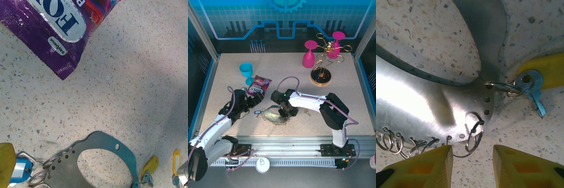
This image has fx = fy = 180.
Nearest to the fingers out of the yellow tag @ (175, 157) and the blue tag @ (21, 171)? Use a full sentence.
Considering the yellow tag @ (175, 157) and the blue tag @ (21, 171), the one nearest the gripper tips turns out to be the blue tag.
